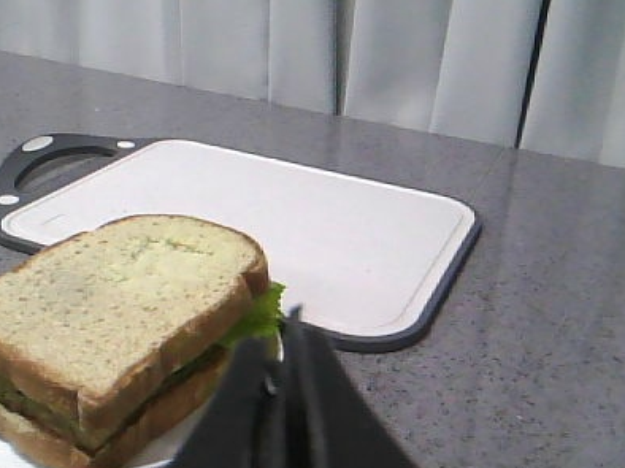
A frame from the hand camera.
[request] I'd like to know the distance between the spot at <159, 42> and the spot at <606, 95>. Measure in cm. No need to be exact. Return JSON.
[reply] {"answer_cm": 50}
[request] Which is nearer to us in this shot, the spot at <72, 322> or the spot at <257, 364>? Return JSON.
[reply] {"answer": "spot at <257, 364>"}
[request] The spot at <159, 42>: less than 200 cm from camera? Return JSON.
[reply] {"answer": true}
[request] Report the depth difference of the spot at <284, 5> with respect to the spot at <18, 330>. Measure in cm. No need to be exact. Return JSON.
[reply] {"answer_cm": 49}
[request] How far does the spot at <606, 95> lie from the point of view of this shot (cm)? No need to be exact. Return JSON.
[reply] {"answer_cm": 77}
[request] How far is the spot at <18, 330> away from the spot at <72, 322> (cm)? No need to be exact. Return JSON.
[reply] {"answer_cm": 2}
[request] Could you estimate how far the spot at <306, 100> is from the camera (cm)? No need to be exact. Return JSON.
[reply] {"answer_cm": 87}
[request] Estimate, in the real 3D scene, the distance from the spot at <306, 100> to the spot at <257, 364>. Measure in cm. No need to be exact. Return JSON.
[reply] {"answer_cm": 79}
